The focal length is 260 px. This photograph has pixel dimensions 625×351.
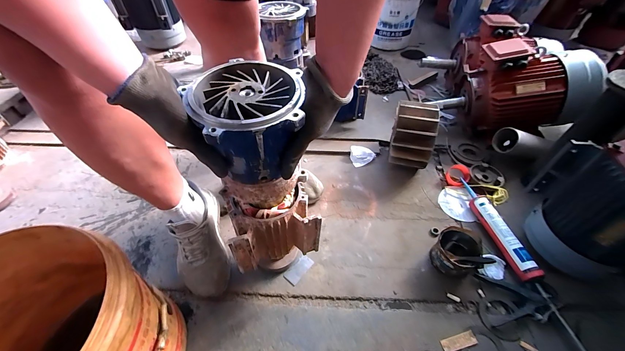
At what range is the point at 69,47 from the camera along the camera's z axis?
259 millimetres

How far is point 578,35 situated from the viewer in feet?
5.239

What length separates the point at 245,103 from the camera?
340 mm

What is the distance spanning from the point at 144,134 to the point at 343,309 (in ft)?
1.866

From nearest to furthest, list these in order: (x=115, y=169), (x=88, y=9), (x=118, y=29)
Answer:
(x=88, y=9)
(x=118, y=29)
(x=115, y=169)

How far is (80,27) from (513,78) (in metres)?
1.078

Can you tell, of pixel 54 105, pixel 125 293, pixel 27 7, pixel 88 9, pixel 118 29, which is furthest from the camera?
pixel 125 293

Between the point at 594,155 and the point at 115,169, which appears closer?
the point at 115,169

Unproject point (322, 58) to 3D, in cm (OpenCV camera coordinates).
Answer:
(1.4, -15.8, 35.6)

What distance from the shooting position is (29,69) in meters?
0.285

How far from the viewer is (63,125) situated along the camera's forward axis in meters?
0.360

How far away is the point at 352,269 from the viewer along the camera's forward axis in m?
0.706

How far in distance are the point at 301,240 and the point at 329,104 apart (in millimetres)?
319

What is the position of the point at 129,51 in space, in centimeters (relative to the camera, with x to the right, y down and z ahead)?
(-20.9, -14.1, 30.1)

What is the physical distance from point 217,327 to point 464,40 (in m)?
1.396

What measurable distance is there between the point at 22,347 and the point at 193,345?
0.293 m

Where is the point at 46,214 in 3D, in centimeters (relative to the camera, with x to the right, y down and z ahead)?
(-84.2, 12.3, 84.0)

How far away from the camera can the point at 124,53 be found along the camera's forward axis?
29.6cm

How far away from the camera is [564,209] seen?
624 mm

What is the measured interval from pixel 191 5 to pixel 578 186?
0.873 metres

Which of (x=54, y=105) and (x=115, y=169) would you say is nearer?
(x=54, y=105)

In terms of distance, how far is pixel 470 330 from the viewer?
0.604m
